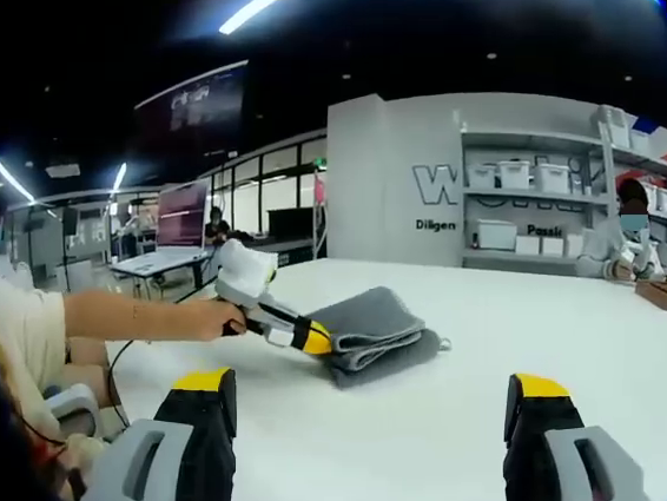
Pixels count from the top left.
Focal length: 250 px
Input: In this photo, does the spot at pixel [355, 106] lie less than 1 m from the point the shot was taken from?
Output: No
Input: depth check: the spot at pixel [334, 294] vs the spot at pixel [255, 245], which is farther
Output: The spot at pixel [255, 245]
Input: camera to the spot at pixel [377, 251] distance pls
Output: 2.96 m
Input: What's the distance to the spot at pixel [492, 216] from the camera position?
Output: 2.29 m
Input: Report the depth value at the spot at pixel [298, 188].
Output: 4.34 m
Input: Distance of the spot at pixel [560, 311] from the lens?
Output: 0.43 m
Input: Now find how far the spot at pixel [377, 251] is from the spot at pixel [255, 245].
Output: 1.42 m
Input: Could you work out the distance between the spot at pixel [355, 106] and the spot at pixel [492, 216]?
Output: 2.16 m
